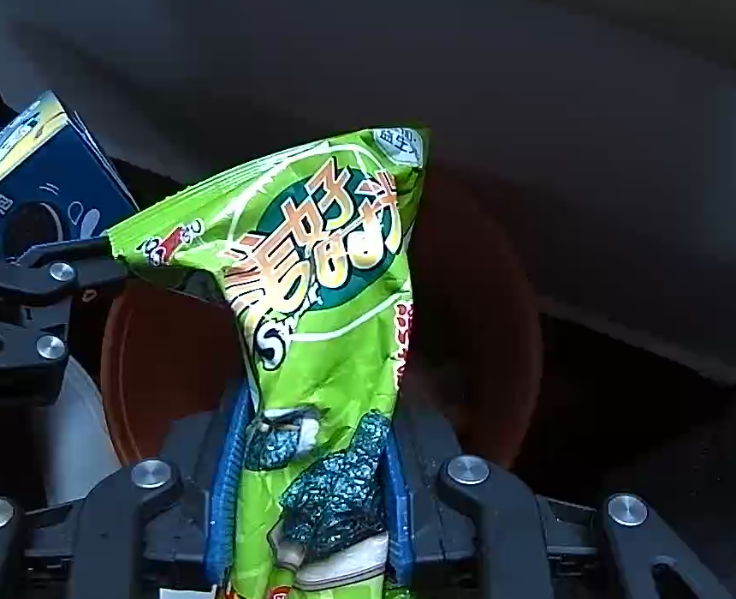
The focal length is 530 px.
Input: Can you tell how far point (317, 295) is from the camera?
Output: 9.9 centimeters
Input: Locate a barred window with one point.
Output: This image doesn't seem to have a barred window in it.
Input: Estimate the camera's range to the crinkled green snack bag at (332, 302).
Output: 9.9 centimeters
